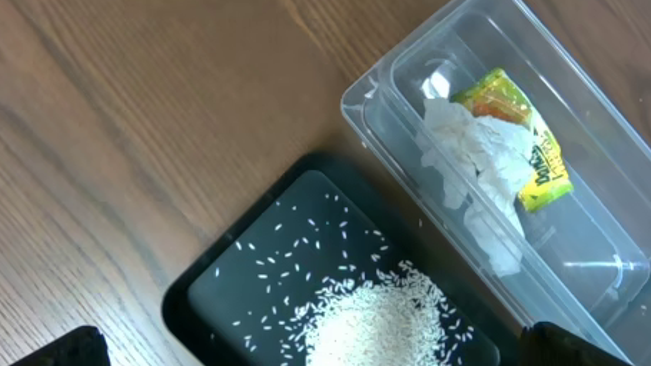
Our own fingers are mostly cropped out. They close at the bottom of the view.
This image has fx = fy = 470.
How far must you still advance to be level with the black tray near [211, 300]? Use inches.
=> 9.3 inches
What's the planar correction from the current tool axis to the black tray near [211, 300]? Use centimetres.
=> Left: 8.3 centimetres, then down: 18.7 centimetres
